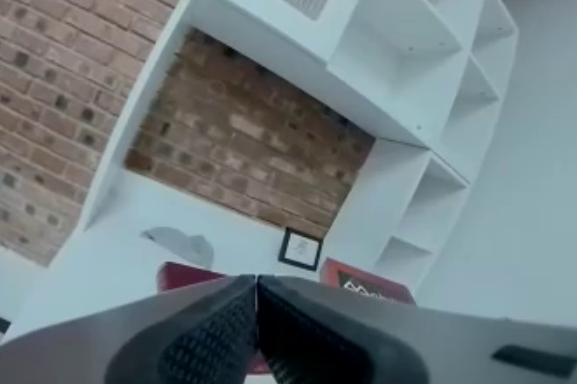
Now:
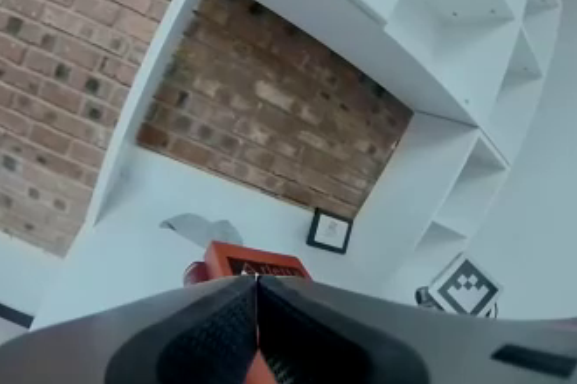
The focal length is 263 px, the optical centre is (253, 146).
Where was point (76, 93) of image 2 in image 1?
[72, 121]
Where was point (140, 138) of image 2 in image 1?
[128, 162]
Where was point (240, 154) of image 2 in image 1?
[217, 178]
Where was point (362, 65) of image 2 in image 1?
[322, 98]
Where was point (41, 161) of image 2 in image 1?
[38, 180]
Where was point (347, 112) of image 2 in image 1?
[313, 140]
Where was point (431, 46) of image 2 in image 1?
[389, 78]
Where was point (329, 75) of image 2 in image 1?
[296, 108]
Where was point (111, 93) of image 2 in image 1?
[103, 122]
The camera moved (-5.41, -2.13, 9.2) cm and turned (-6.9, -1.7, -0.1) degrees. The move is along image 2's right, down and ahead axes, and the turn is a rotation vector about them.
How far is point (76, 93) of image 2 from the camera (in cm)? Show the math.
In image 1: (72, 121)
Lens distortion: too large to triangulate
Depth by eye ≈ 58.5 cm
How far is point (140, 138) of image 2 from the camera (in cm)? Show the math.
In image 1: (128, 162)
Lens distortion: too large to triangulate
Depth by eye ≈ 65.9 cm
